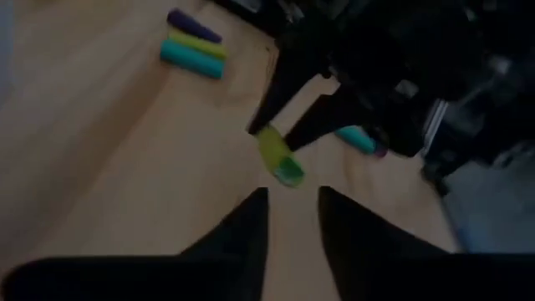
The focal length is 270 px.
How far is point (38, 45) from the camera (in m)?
0.249
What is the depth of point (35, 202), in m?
0.175
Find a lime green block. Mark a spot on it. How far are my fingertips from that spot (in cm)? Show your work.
Where the fingertips would meet: at (294, 200), depth ≈ 11.0 cm
Lime green block: at (282, 166), depth ≈ 17.6 cm
Forward = object depth − fingertip depth = 17.6 − 11.0 = 6.6 cm
Right of the fingertips ≈ -0.1 cm
Down from the fingertips ≈ -1.0 cm
Distance = √(forward² + right² + down²) = √(6.6² + (-0.1)² + (-1.0)²) = 6.7 cm
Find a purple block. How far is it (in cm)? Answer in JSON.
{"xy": [179, 19], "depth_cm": 37.0}
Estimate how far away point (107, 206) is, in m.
0.195
